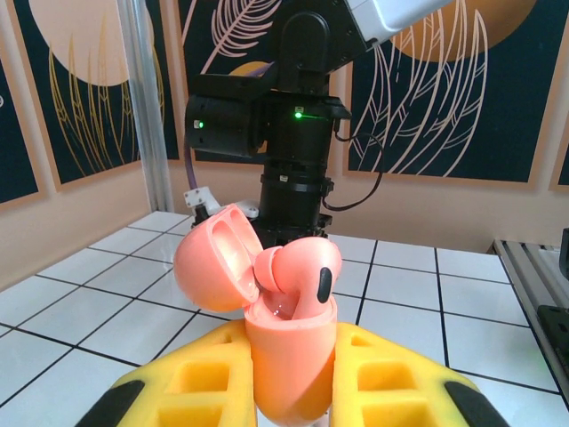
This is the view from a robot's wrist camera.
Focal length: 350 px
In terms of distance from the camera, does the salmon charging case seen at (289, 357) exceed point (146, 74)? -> No.
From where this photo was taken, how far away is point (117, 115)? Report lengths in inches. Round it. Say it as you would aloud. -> Twenty-nine inches.
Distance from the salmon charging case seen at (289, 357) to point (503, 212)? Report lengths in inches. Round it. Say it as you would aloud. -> Twenty-seven inches.
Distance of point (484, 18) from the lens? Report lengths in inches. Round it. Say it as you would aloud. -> Twenty-one inches.
